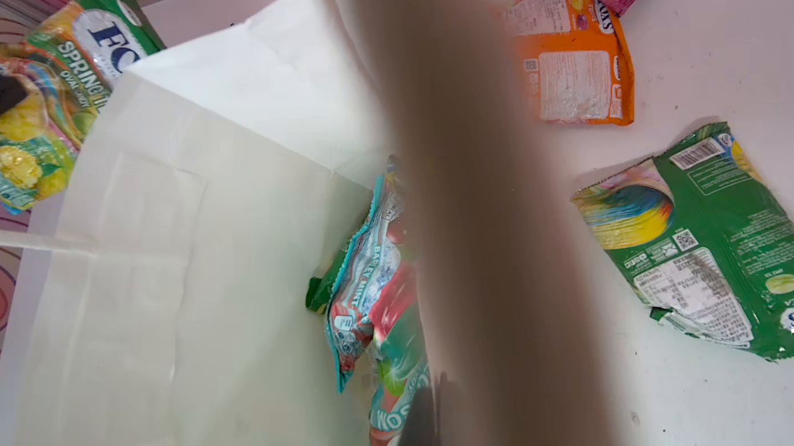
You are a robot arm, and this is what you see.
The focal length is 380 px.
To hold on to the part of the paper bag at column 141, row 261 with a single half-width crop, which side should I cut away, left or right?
right

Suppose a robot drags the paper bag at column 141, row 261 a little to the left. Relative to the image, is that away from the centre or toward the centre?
away from the centre

